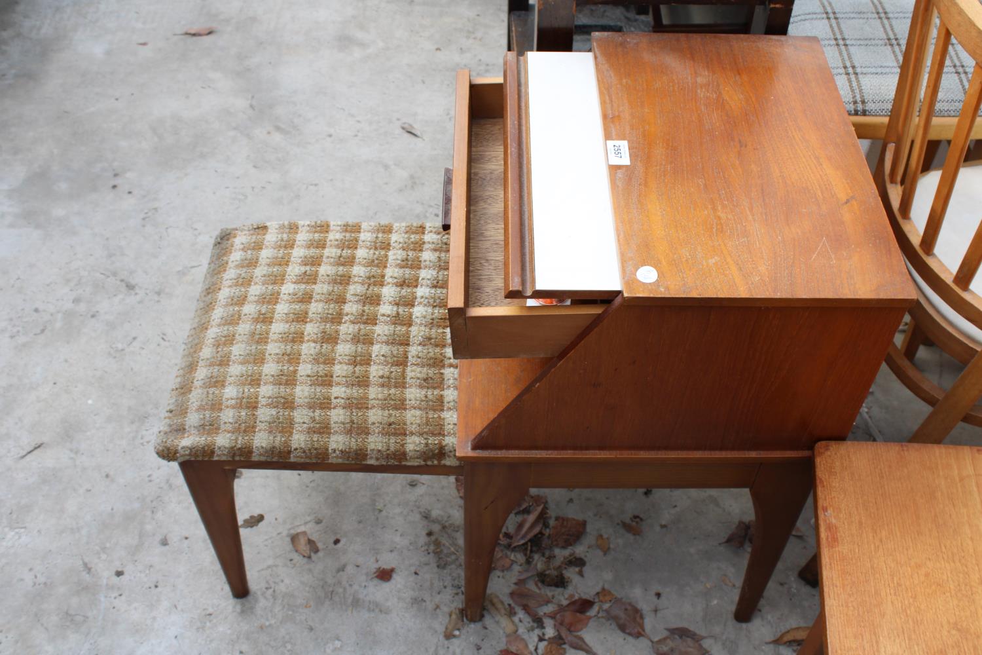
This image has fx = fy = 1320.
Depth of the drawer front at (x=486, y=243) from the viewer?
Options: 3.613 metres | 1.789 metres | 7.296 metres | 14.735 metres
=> 1.789 metres
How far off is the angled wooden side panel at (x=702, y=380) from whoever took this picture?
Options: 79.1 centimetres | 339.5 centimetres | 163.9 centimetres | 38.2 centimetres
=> 163.9 centimetres
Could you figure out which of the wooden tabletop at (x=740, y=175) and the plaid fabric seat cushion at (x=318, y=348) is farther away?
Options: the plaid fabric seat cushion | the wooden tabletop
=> the plaid fabric seat cushion
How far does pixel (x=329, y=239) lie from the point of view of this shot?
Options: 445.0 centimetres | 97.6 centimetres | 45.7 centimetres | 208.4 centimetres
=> 208.4 centimetres
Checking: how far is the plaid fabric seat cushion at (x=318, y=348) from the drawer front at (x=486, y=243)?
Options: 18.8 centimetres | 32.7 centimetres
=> 32.7 centimetres
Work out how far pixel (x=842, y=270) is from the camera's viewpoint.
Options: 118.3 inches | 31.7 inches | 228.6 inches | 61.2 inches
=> 61.2 inches
